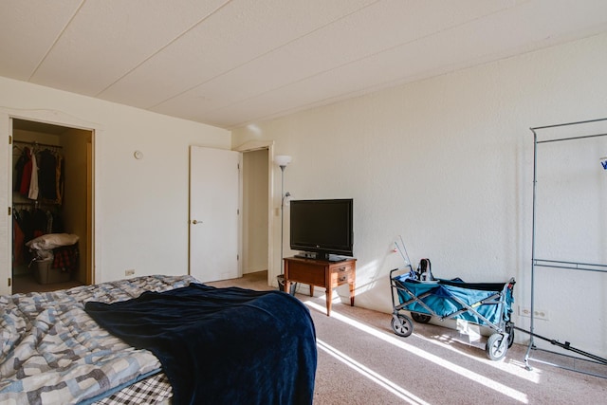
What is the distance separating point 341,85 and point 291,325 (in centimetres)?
274

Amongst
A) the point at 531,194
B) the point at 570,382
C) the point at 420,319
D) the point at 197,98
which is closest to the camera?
the point at 570,382

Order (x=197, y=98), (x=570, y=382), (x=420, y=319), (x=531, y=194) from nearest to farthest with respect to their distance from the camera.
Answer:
(x=570, y=382) < (x=531, y=194) < (x=420, y=319) < (x=197, y=98)

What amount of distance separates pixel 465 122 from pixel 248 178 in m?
3.65

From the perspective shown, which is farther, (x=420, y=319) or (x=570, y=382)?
(x=420, y=319)

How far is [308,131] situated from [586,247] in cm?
313

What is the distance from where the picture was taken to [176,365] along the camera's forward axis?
110 cm

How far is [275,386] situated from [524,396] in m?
1.66

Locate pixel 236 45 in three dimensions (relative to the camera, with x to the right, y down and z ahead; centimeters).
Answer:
(-56, -132, 255)

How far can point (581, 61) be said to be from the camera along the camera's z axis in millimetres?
2422

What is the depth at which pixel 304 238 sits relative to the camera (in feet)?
12.5

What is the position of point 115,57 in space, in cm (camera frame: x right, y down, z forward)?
(-172, -133, 278)

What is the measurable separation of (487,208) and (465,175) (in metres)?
0.36

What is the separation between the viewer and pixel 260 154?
18.4 feet

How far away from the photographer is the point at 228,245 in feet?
16.7

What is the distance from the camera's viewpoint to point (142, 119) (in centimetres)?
431

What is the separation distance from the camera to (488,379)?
6.88ft

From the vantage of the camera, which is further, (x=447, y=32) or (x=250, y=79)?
(x=250, y=79)

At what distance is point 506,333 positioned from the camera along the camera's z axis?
245cm

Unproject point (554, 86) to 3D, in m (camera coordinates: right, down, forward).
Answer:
(2.08, -0.96, 2.53)

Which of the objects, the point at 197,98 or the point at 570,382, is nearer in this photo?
the point at 570,382

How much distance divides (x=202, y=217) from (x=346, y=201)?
2.51m

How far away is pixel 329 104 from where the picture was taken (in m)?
4.00
